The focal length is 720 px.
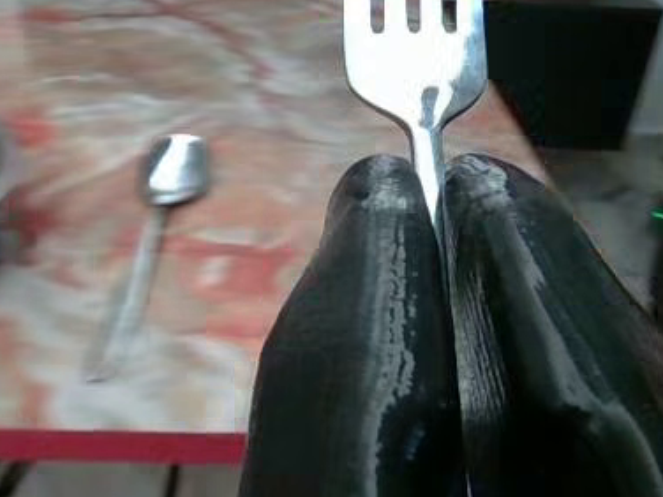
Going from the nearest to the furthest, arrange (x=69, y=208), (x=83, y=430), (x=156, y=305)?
(x=83, y=430)
(x=156, y=305)
(x=69, y=208)

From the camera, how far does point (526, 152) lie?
0.451 metres

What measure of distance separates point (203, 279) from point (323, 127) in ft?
0.578

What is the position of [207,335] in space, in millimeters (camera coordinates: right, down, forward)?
(-50, 35, 287)

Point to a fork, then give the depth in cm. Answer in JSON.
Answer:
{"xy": [418, 71], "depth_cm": 11.3}

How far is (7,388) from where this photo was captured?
0.846 ft

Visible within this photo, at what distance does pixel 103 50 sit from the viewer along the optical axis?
56.9 cm

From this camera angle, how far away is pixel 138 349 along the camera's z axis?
0.914 ft

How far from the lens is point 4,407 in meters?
0.251

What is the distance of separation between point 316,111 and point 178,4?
0.317 meters

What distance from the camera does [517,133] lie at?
0.470m

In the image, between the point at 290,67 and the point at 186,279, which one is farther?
the point at 290,67

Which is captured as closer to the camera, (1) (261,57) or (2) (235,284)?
(2) (235,284)

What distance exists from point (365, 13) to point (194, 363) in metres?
0.184

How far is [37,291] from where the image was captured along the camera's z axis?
305 mm

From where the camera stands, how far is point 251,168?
0.409 metres

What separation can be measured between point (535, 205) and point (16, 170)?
0.956 feet

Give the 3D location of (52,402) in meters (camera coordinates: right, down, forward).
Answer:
(-0.099, 0.054, 0.253)
